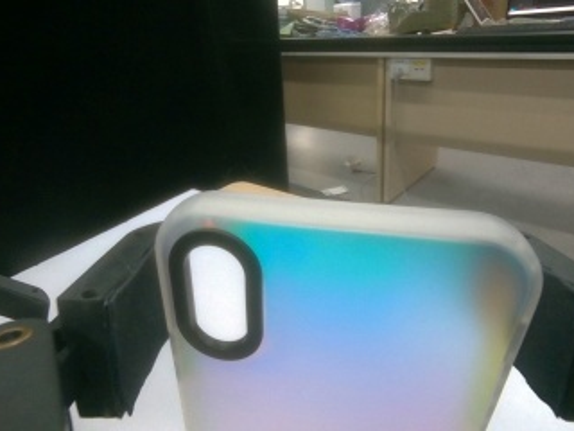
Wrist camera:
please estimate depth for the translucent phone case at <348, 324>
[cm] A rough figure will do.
7 centimetres
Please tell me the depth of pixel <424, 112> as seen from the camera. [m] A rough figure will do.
1.58 metres
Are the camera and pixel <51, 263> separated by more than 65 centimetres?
no
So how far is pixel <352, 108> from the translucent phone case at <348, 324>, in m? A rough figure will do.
1.79 metres
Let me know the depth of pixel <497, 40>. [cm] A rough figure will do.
105 centimetres
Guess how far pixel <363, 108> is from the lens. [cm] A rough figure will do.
173 centimetres
